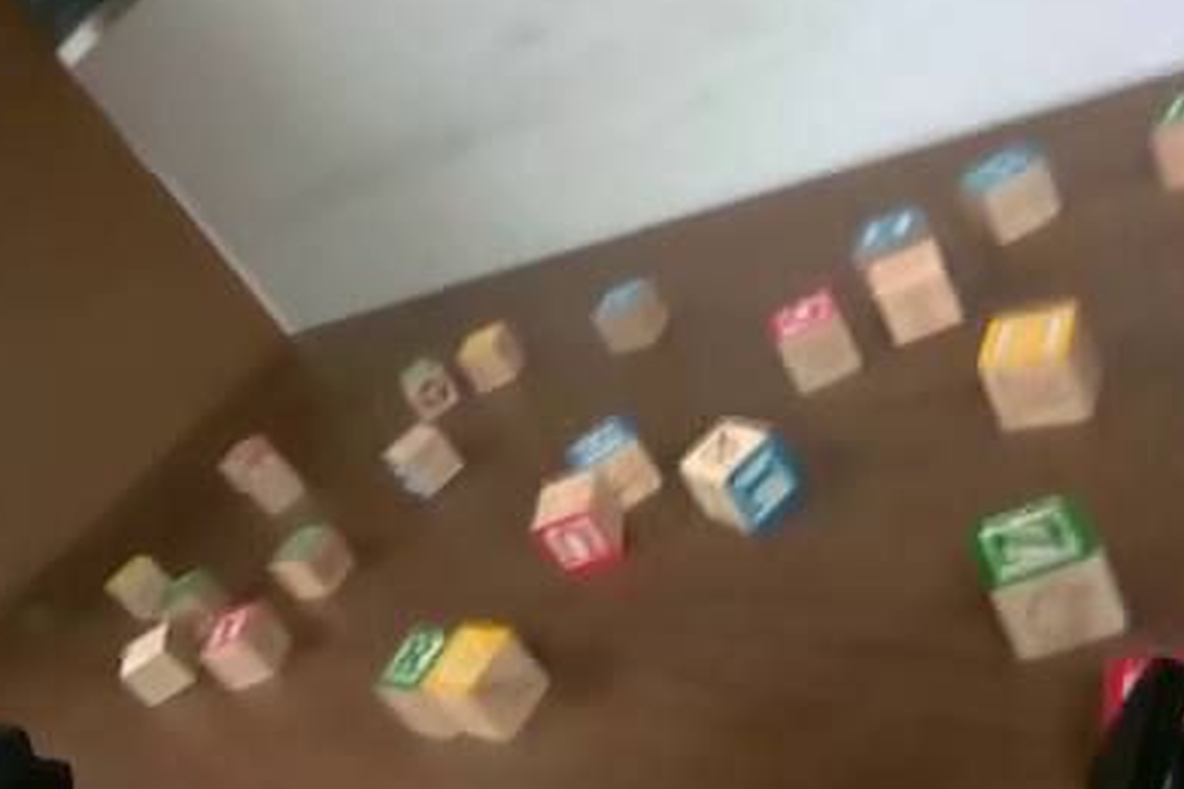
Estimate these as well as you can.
(1) Against the yellow-faced wooden cube located at column 1036, row 353, is the red-edged cube located at column 578, row 508 down or up in the picture?
a. up
b. down
Solution: b. down
(2) If we moved the yellow-faced wooden cube located at column 1036, row 353 instead of the camera, which way sideways would it need to go to be horizontally centred in the photo?
a. right
b. left
Solution: b. left
(3) Keeping the red-edged cube located at column 578, row 508 where it is, which way must the yellow-faced wooden cube located at column 1036, row 353 be moved to reach it, right or left?
a. left
b. right
Solution: a. left
(4) Based on the photo, is the red-edged cube located at column 578, row 508 too wide to grip with fingers that open to 0.018 metres?
a. Yes
b. No
Solution: a. Yes
